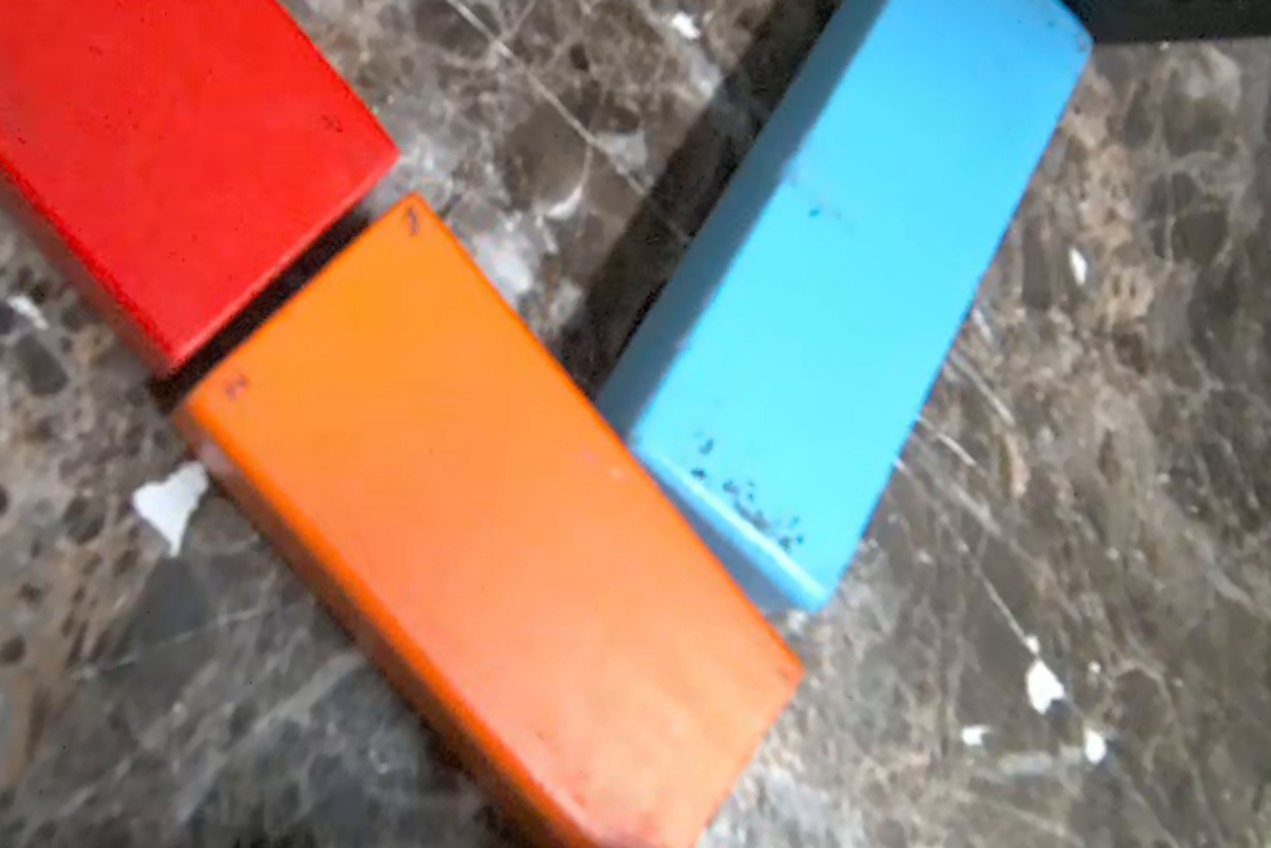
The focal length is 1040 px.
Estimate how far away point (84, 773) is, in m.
0.094
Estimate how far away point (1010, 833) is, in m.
0.129
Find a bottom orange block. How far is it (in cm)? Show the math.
Position in the image: (470, 530)
Edge pixels: (285, 301), (723, 804)
Span in the image = √((723 − 285)² + (804 − 301)²) = 667 px
Real span ≈ 6.1 cm
Depth = focal length × real span ÷ span in the image = 1040 × 6.1 ÷ 667 = 9.5 cm
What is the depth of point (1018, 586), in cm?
13.7
